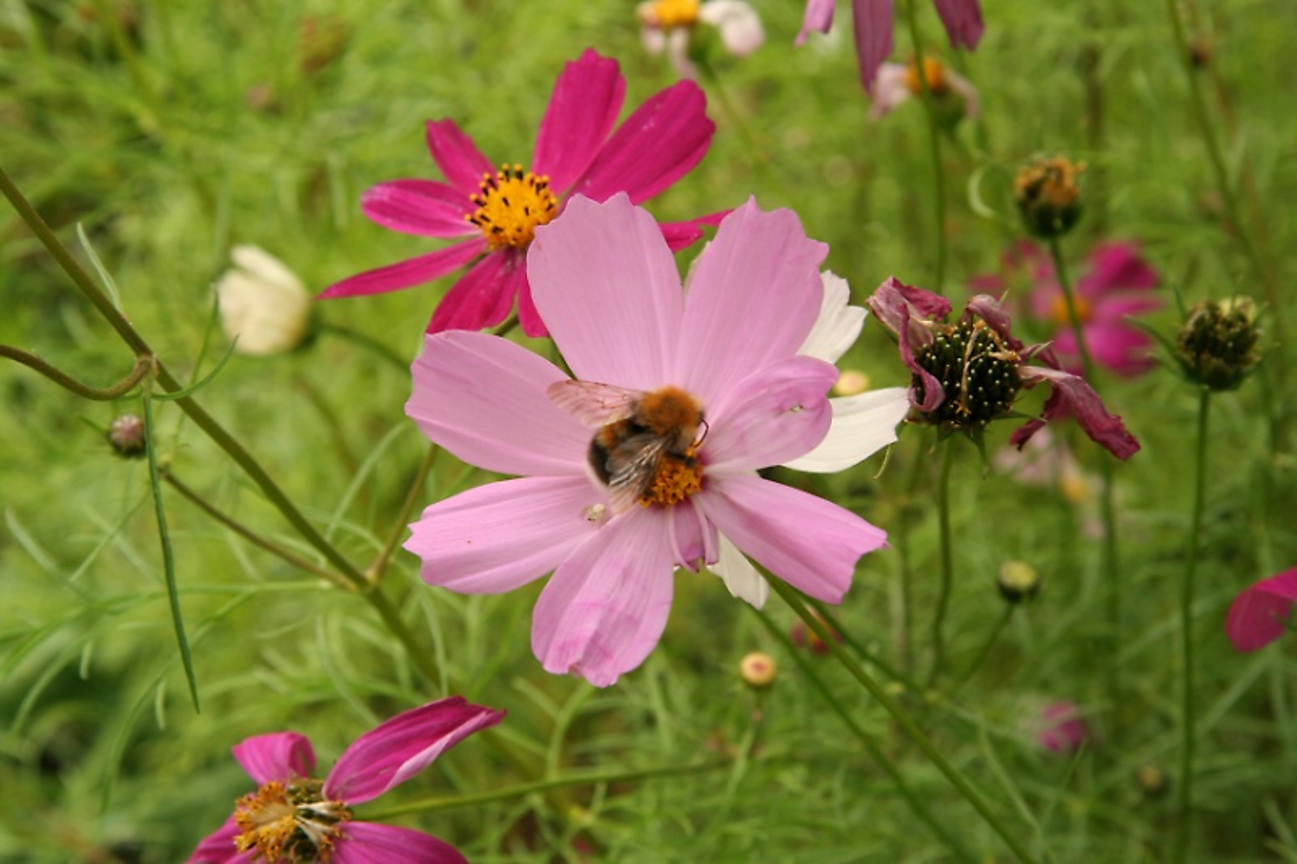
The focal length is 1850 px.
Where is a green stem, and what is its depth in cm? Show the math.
Position in the image: (540, 788)
Opposite edges: (365, 814), (728, 762)
Apparent size = sqrt((728 - 365)**2 + (814 - 762)**2) = 367 px
Physical size ~ 6.4 cm
Distance from the camera = focal length * physical size / apparent size = 1850 * 6.4 / 367 = 32.3 cm
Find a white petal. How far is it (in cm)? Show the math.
Position in the image: (856, 430)
Opposite edges: (800, 470), (907, 391)
Apparent size = sqrt((907 - 800)**2 + (470 - 391)**2) = 133 px
Physical size ~ 2.0 cm
Distance from the camera = focal length * physical size / apparent size = 1850 * 2.0 / 133 = 27.8 cm
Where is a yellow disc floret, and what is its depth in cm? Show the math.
Position in the image: (513, 206)
Opposite edges: (482, 234), (547, 177)
Apparent size = sqrt((547 - 482)**2 + (234 - 177)**2) = 86 px
Physical size ~ 1.5 cm
Distance from the camera = focal length * physical size / apparent size = 1850 * 1.5 / 86 = 32.3 cm
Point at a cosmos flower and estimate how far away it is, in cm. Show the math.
Position in the image: (639, 433)
Opposite edges: (508, 589), (804, 239)
Apparent size = sqrt((804 - 508)**2 + (589 - 239)**2) = 458 px
Physical size ~ 6.7 cm
Distance from the camera = focal length * physical size / apparent size = 1850 * 6.7 / 458 = 27.1 cm
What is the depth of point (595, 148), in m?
0.316
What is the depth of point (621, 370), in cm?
27.7
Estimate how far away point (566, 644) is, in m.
0.265
